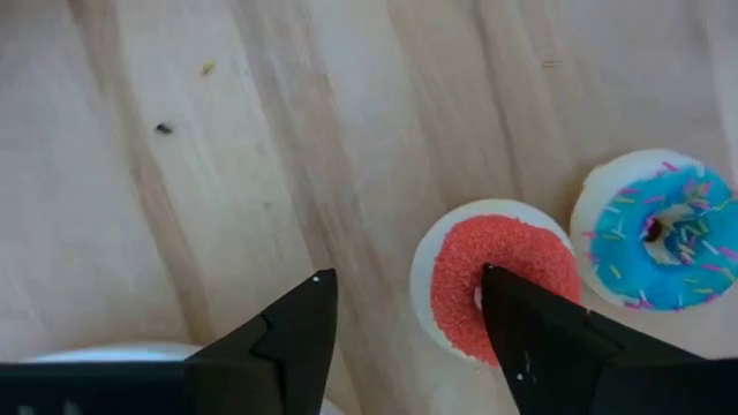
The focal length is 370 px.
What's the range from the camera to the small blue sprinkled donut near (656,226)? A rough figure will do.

That's 0.12 m.

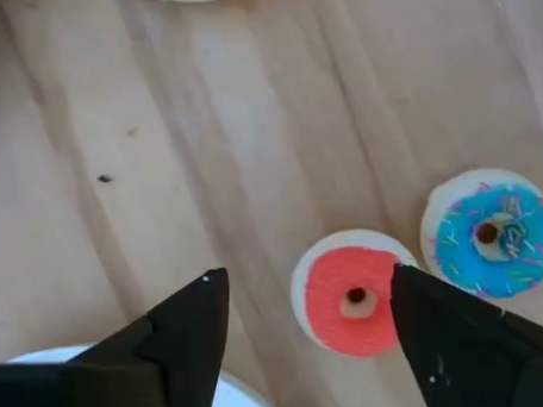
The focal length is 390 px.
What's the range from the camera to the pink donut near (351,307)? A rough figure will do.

That's 0.14 m.

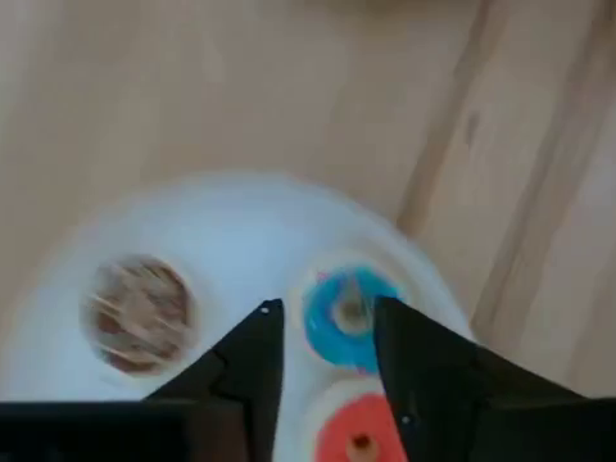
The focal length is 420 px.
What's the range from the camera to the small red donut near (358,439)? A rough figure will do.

That's 0.16 m.

